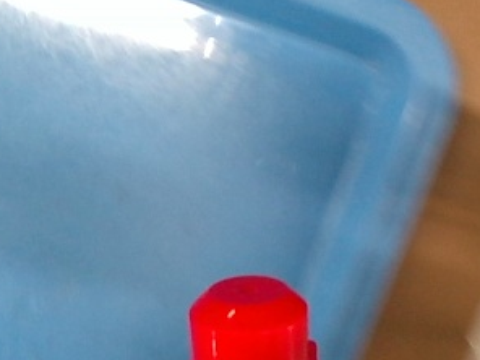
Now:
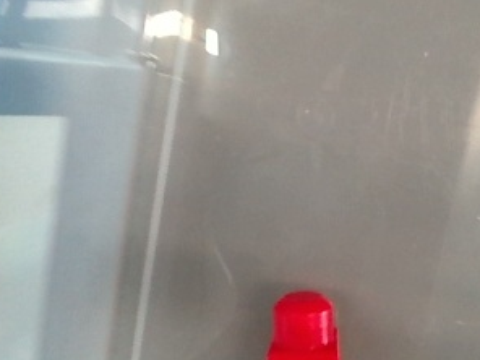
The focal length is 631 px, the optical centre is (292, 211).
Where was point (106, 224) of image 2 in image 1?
out of view
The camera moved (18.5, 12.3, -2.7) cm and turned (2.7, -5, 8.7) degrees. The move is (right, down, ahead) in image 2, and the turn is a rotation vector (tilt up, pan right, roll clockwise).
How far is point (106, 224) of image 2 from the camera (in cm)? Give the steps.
Same point in image 1: out of view, so can't triangulate
Depth ≈ 29.9 cm
